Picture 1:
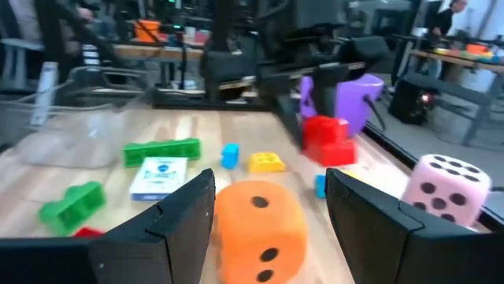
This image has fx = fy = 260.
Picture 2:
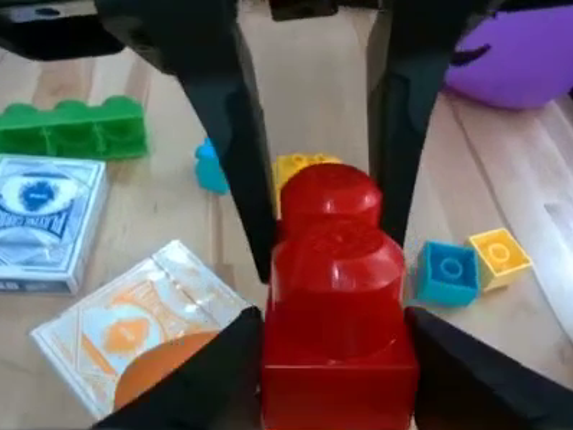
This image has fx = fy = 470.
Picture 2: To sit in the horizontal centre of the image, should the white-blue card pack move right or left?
right
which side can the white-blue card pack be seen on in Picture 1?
left
